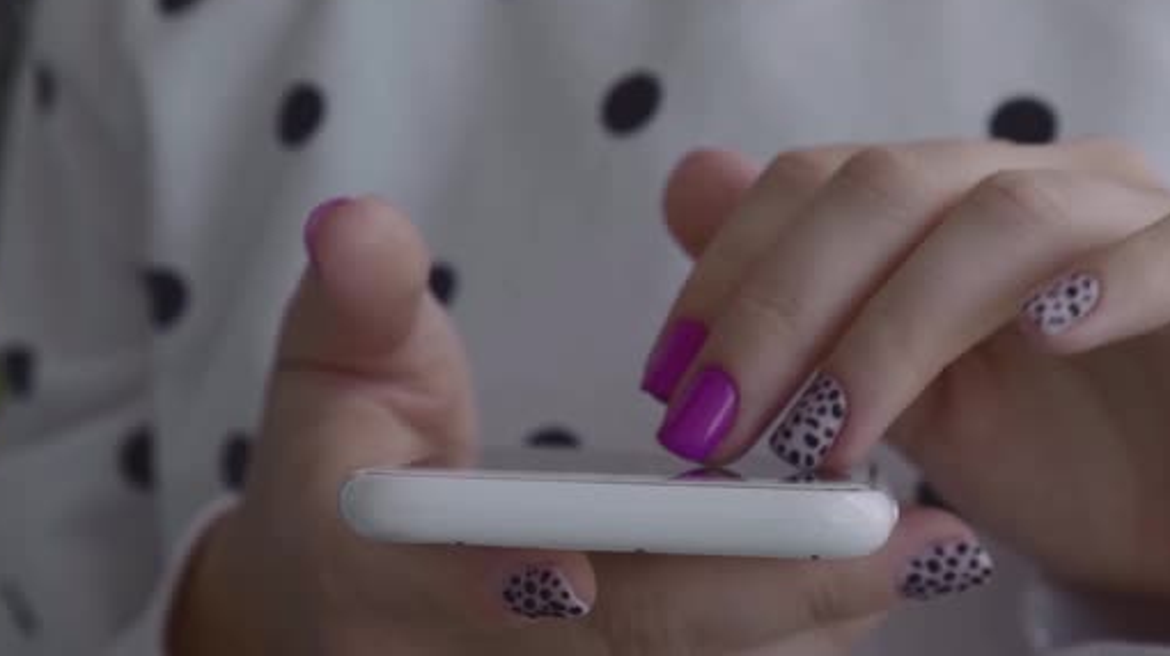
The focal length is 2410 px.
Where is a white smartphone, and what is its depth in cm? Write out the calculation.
Position in the image: (620, 508)
Endpoints: (340, 498), (895, 517)
Apparent size = √((895 - 340)² + (517 - 498)²) = 555 px
Real size ≈ 7.1 cm
Depth = focal length × real size / apparent size = 2410 × 7.1 / 555 = 30.8 cm
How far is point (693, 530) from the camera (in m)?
0.307
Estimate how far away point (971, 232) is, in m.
0.360
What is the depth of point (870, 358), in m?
0.358
